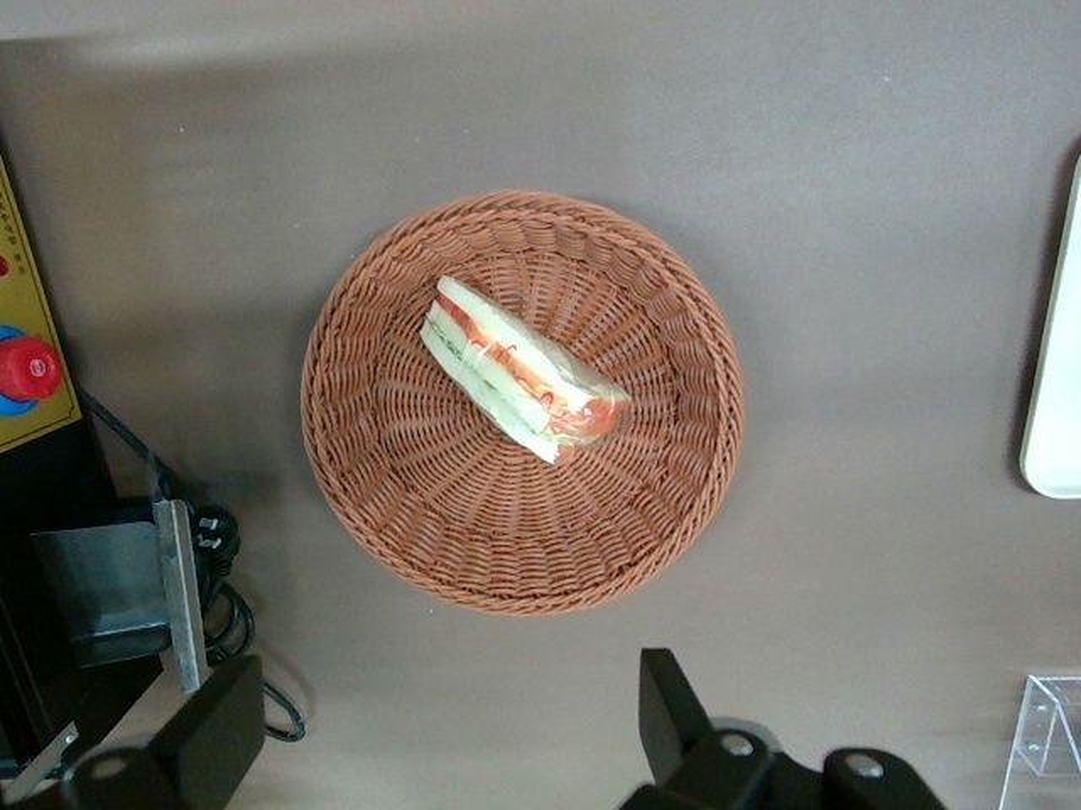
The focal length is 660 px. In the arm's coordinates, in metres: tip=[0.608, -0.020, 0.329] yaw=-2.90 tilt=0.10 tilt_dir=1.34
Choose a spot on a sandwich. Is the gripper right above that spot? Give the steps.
Sandwich: at (521, 372)
Going straight down, the gripper lands at: (537, 413)
Gap right in the picture ≈ -0.009 m
Gap up in the picture ≈ 0.021 m
Picture right, in the arm's axes = (cos(yaw), sin(yaw)) = (cos(-2.90), sin(-2.90)) = (-0.971, -0.239)
Picture up, in the arm's axes = (-sin(yaw), cos(yaw)) = (0.239, -0.971)
Move = gap right × picture right + gap up × picture up = -0.009 × (-0.971, -0.239) + 0.021 × (0.239, -0.971) = (0.014, -0.018) m
New position = tip + move = (0.608, -0.020) + (0.014, -0.018) = (0.622, -0.038) m
Length of the move = √(0.014² + (-0.018)²) = 0.023 m
Lined up (within 0.02 m)? 0.023 ≥ 0.02, so no
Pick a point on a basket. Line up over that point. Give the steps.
Basket: at (372, 490)
Going straight down, the gripper lands at: (537, 413)
Gap right in the picture ≈ -0.125 m
Gap up in the picture ≈ -0.078 m
Picture right, in the arm's axes = (cos(yaw), sin(yaw)) = (cos(-2.90), sin(-2.90)) = (-0.971, -0.239)
Picture up, in the arm's axes = (-sin(yaw), cos(yaw)) = (0.239, -0.971)
Move = gap right × picture right + gap up × picture up = -0.125 × (-0.971, -0.239) + (-0.078) × (0.239, -0.971) = (0.103, 0.106) m
New position = tip + move = (0.608, -0.020) + (0.103, 0.106) = (0.711, 0.086) m
Length of the move = √(0.103² + 0.106²) = 0.148 m
Already lined up (within 0.02 m)? 0.148 ≥ 0.02, so no
